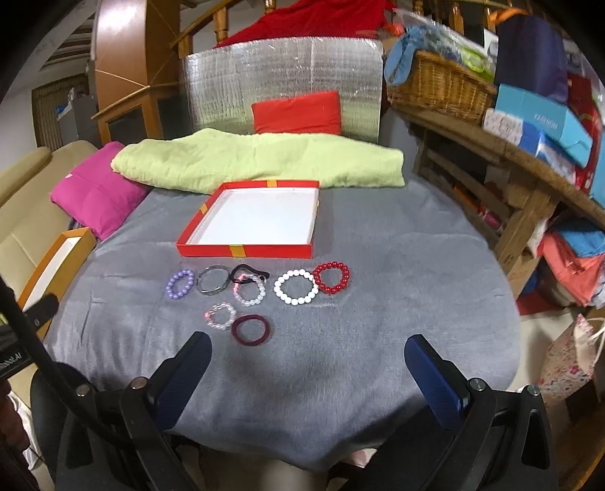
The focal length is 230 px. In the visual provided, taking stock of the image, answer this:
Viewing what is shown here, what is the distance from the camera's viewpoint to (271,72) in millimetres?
803

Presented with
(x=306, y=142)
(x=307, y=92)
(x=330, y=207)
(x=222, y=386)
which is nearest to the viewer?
(x=222, y=386)

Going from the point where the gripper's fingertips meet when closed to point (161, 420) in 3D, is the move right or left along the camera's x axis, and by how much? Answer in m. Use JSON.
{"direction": "left", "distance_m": 0.052}

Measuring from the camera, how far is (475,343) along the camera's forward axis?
272 mm

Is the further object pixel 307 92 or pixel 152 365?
pixel 307 92

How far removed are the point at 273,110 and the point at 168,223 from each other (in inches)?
29.89

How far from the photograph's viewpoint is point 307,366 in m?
0.268

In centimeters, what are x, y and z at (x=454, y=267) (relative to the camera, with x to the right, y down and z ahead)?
(28.1, 0.3, 37.8)

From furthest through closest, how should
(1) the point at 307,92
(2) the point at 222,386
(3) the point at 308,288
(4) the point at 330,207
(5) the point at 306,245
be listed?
(1) the point at 307,92 > (4) the point at 330,207 > (5) the point at 306,245 > (3) the point at 308,288 > (2) the point at 222,386

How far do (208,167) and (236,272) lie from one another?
37.0 centimetres

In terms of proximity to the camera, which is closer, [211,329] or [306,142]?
[211,329]

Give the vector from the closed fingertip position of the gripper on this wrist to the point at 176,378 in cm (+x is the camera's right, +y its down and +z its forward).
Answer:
(-5.2, 0.7, -5.7)

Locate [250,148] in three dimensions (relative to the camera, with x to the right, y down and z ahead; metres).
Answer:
(-0.165, -0.350, 0.611)

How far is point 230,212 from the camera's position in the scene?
0.517m

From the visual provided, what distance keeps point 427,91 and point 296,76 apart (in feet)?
2.050

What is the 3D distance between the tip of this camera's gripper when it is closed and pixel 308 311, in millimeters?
192

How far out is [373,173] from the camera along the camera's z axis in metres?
0.575

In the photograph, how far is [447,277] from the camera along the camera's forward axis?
1.185ft

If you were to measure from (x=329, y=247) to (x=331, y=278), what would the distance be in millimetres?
79

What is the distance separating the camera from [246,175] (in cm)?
57.9

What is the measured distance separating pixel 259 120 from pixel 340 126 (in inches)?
15.06

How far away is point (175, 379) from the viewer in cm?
7.2

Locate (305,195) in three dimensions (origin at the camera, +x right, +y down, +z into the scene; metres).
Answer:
(-0.003, -0.175, 0.555)

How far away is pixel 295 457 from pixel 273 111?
1190mm

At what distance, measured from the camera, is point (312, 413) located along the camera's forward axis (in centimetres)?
23.5

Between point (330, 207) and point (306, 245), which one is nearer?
point (306, 245)

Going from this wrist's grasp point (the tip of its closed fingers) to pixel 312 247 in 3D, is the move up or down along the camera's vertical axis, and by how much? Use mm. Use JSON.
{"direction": "up", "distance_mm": 69}
